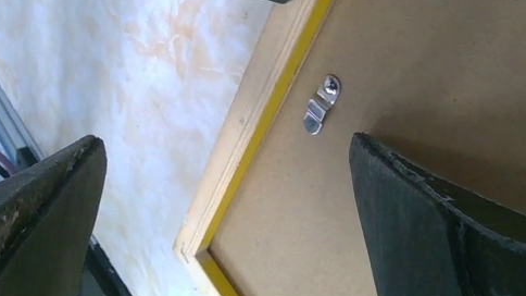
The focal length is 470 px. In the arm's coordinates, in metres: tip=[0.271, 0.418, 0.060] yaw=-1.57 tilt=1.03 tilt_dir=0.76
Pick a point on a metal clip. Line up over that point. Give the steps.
Metal clip: pixel (322, 102)
Going straight down, the gripper lands at: (297, 125)
Gap right in the image ~ 0.011 m
Gap up in the image ~ 0.011 m
Image right, in the arm's axes = (cos(yaw), sin(yaw)) = (cos(-1.57), sin(-1.57)) = (0.001, -1.000)
Image up, in the arm's axes = (-sin(yaw), cos(yaw)) = (1.000, 0.001)
Move = gap right * image right + gap up * image up = 0.011 * (0.001, -1.000) + 0.011 * (1.000, 0.001) = (0.011, -0.011) m
Goal = tip + move = (0.271, 0.418) + (0.011, -0.011) = (0.282, 0.407) m
Distance to move = sqrt(0.011**2 + (-0.011)**2) = 0.016 m
Lined up already (within 0.02 m)? 0.016 < 0.02, so yes
